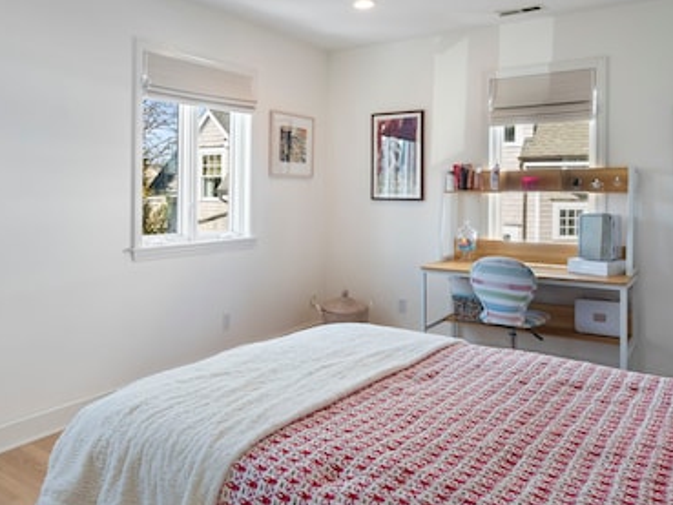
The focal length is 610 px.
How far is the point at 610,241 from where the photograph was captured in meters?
3.99

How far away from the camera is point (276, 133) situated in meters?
4.58

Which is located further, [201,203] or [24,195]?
[201,203]

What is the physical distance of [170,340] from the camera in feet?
12.5

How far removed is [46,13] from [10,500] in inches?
89.8

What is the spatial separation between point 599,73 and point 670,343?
1789mm

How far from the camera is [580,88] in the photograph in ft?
13.9

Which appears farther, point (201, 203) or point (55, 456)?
point (201, 203)

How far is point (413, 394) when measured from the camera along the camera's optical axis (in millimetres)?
1926

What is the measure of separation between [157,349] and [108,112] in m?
1.46

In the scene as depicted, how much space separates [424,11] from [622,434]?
3.19 metres

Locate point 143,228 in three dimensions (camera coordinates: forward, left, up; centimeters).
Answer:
(370, 121, 15)

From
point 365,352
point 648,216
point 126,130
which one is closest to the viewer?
point 365,352

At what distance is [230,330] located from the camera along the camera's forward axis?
4311mm

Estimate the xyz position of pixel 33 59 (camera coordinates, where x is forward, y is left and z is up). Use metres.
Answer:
(2.89, 1.50, 0.96)

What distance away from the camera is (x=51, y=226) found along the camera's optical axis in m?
3.04

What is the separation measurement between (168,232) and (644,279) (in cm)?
309

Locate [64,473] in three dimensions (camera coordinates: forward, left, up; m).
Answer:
(1.61, 0.74, -0.60)

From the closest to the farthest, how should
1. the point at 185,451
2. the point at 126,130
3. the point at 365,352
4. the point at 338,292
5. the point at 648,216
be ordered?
the point at 185,451 → the point at 365,352 → the point at 126,130 → the point at 648,216 → the point at 338,292

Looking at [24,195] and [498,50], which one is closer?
[24,195]

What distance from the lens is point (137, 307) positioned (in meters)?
3.57

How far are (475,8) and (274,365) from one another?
298 centimetres

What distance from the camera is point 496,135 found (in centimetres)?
455
